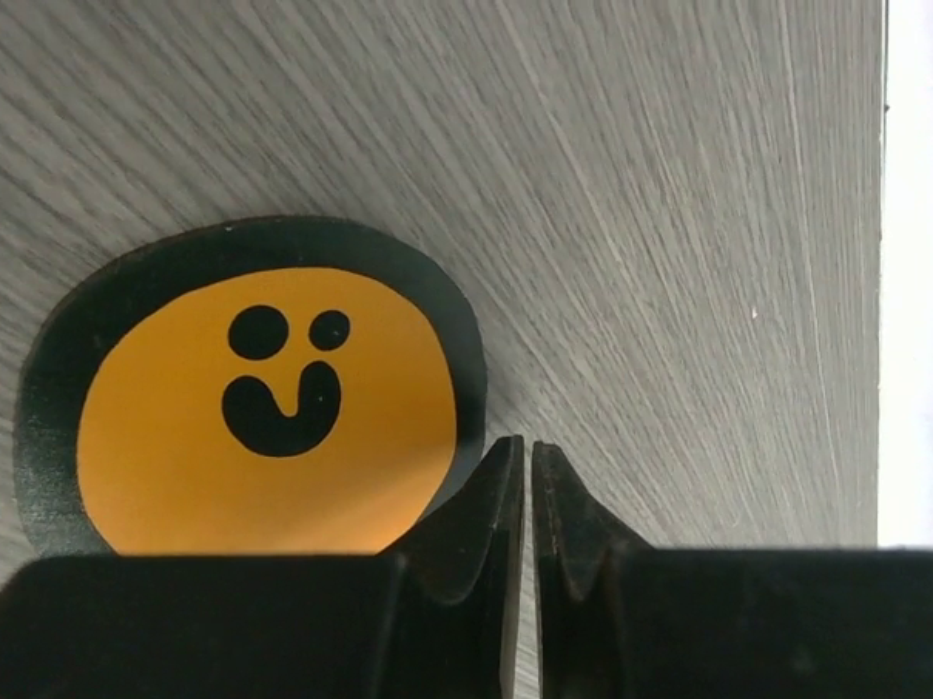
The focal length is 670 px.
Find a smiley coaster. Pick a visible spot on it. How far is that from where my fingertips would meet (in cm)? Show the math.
Where the fingertips would meet: at (517, 454), depth ≈ 14.9 cm
Smiley coaster: at (252, 409), depth ≈ 11.3 cm
Forward = object depth - fingertip depth = 11.3 - 14.9 = -3.6 cm
Right of the fingertips ≈ -4.4 cm
Down from the fingertips ≈ -1.2 cm
Total distance = √(forward² + right² + down²) = √((-3.6)² + (-4.4)² + (-1.2)²) = 5.8 cm
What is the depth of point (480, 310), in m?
0.139
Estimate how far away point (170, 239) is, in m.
0.095
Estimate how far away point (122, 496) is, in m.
0.105
